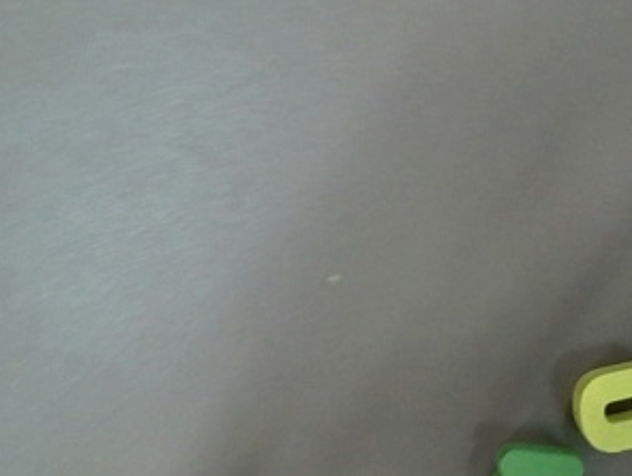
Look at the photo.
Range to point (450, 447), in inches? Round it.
9 in

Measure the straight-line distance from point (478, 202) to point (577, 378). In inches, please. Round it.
2 in

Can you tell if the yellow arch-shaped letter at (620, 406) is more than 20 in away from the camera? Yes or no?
no

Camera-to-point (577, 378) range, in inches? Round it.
9 in

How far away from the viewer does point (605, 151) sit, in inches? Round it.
9 in

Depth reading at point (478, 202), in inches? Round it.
9 in

